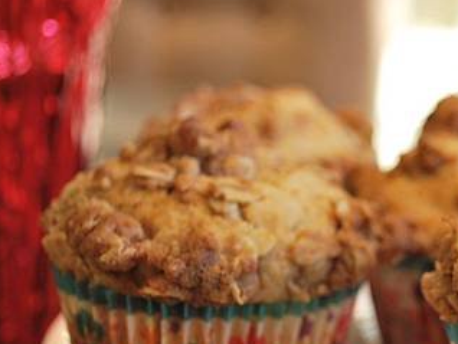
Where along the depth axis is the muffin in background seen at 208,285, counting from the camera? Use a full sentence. The z-distance from the camera to the muffin in background seen at 208,285 is 37.5 centimeters.
